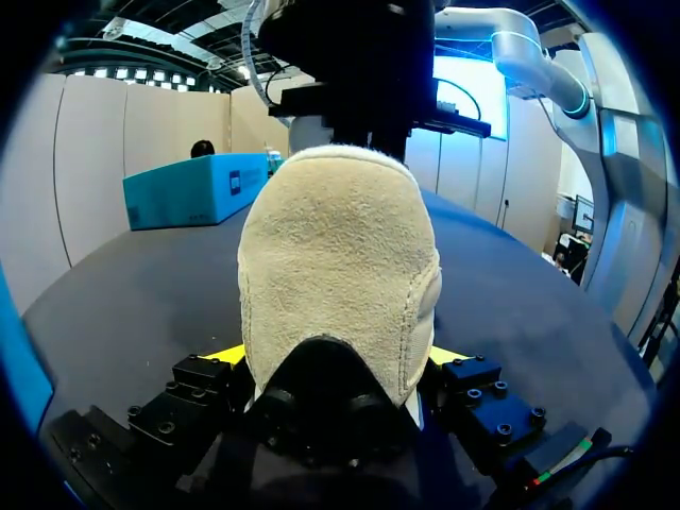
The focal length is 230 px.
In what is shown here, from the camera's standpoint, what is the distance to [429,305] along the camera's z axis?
0.253 feet

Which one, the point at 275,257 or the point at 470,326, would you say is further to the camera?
the point at 470,326

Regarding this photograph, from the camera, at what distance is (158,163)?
1593mm

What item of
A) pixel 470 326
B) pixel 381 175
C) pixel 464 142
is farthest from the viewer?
pixel 464 142

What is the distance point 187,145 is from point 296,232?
2.832 m

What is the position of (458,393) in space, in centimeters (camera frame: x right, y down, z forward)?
(4.3, 4.8, 6.1)

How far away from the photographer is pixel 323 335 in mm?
69

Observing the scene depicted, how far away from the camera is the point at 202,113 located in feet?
6.193

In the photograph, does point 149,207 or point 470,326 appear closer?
point 470,326

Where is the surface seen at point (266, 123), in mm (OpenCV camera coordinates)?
(-841, -1601, 2190)

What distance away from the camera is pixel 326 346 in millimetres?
65

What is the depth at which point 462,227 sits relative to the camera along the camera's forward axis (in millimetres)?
426

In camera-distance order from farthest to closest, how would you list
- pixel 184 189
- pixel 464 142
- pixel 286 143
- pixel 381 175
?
1. pixel 286 143
2. pixel 464 142
3. pixel 184 189
4. pixel 381 175

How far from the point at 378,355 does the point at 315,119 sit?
0.135 m

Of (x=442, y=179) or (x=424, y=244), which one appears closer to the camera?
(x=424, y=244)

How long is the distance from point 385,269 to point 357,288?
0.011 metres

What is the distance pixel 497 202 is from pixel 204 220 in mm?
2531

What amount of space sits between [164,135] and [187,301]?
2529 mm

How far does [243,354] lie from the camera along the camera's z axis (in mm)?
94

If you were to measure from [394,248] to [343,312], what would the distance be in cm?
2.6

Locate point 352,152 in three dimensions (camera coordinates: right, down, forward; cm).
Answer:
(0.5, -3.6, 6.9)

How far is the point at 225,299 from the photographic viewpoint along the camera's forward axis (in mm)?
192

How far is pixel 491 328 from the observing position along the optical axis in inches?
6.20
